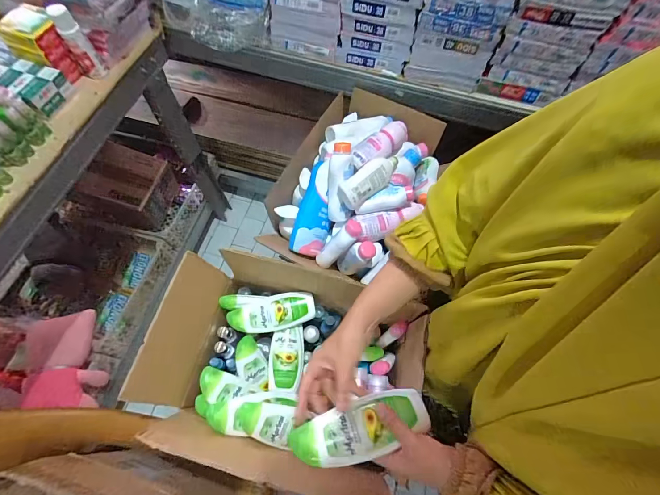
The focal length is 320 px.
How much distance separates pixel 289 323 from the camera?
25.42 inches

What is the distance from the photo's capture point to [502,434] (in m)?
0.32

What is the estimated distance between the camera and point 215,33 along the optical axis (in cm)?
76.4

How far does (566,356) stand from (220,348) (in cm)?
60.9

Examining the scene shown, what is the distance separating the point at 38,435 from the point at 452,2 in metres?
1.08

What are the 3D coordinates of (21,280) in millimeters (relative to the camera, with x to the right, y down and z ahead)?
(-1088, 117, 1144)

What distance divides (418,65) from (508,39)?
0.18m

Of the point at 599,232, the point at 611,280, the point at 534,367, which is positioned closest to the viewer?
the point at 611,280

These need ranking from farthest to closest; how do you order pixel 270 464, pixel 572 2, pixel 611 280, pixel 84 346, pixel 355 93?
pixel 84 346 > pixel 355 93 > pixel 572 2 > pixel 270 464 > pixel 611 280

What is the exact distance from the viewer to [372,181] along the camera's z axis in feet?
2.06

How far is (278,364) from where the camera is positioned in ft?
2.07

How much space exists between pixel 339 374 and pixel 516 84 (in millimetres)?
729

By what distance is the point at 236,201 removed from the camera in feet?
4.79

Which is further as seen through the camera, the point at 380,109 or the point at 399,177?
the point at 380,109

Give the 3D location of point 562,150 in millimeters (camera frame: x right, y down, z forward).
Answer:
(174, -72, 242)

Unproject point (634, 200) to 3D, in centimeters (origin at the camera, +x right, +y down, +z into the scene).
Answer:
(19.1, -3.0, 20.4)

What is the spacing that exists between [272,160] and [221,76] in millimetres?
464

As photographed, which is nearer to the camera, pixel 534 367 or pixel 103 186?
pixel 534 367

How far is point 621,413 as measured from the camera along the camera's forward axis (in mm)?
189

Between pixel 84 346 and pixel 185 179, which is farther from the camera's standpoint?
pixel 185 179

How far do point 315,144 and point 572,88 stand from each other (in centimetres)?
56.9

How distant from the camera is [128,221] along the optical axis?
1.27 m

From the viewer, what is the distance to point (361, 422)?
399mm
